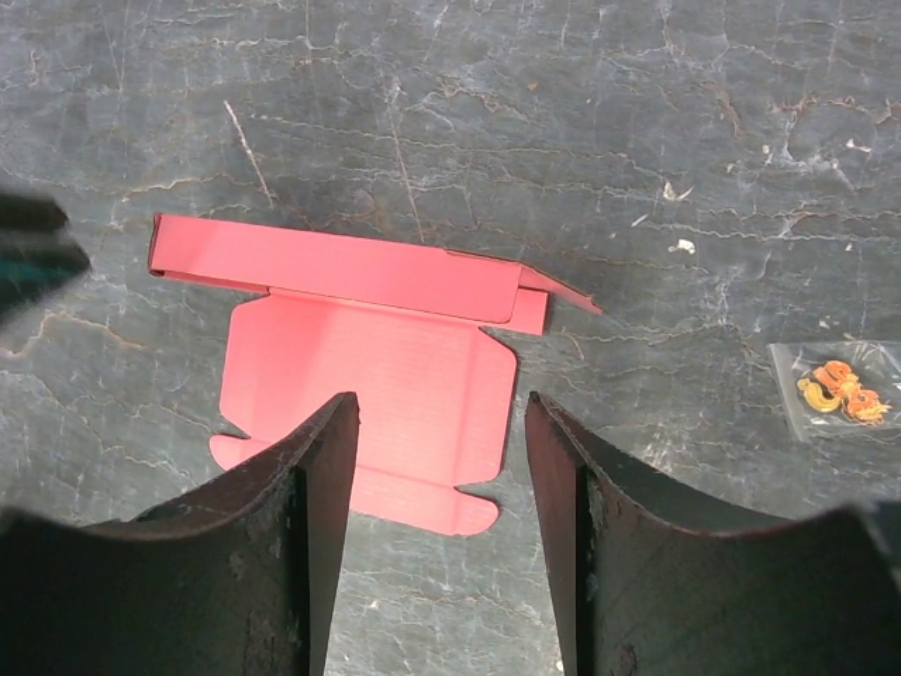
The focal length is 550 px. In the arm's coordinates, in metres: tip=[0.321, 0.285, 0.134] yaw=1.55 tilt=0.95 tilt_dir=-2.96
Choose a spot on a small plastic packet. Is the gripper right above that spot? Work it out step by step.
Small plastic packet: at (839, 387)
Going straight down, the gripper lands at: (508, 385)
Offset right in the image ≈ 0.137 m
Offset up in the image ≈ -0.001 m
Image right, in the arm's axes = (cos(yaw), sin(yaw)) = (cos(1.55), sin(1.55)) = (0.021, 1.000)
Image up, in the arm's axes = (-sin(yaw), cos(yaw)) = (-1.000, 0.021)
Move = offset right × image right + offset up × image up = 0.137 × (0.021, 1.000) + (-0.001) × (-1.000, 0.021) = (0.004, 0.137) m
Goal = tip + move = (0.321, 0.285) + (0.004, 0.137) = (0.325, 0.422) m
Distance to move = √(0.004² + 0.137²) = 0.137 m
Lined up (within 0.02 m)? 0.137 ≥ 0.02, so no
